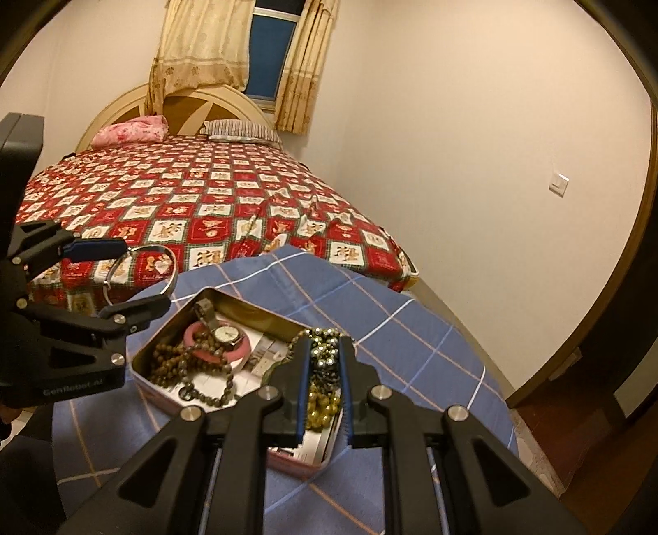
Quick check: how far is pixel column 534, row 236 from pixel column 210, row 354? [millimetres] I get 1336 mm.
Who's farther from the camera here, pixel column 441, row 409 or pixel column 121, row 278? Pixel column 121, row 278 is deeper.
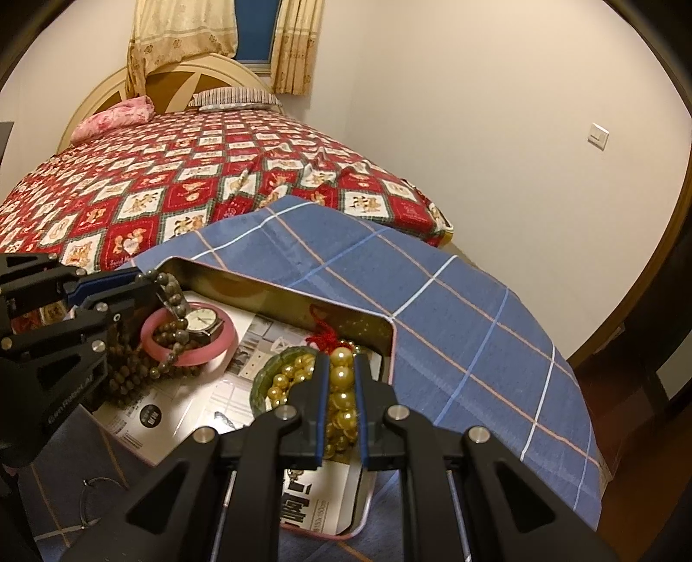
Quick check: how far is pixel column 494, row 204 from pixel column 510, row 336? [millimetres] I get 1171 mm.
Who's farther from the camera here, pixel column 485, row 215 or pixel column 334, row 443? Pixel column 485, row 215 is deeper.
